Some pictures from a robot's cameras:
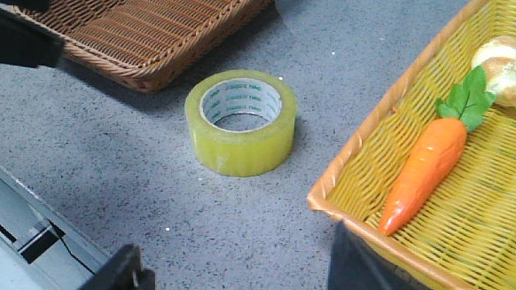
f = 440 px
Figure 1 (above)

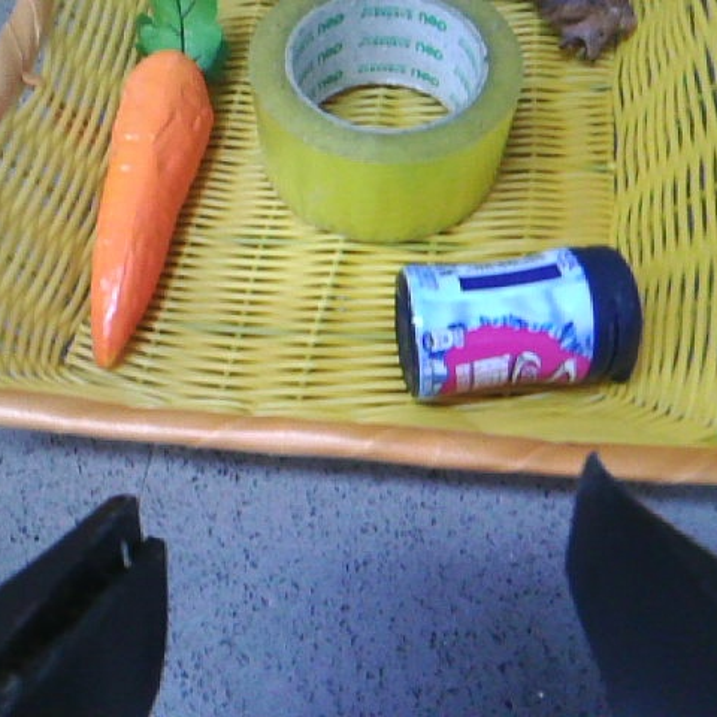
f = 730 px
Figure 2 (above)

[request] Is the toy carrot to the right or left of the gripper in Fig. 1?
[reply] Right.
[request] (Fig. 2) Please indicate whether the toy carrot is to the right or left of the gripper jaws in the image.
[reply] Left.
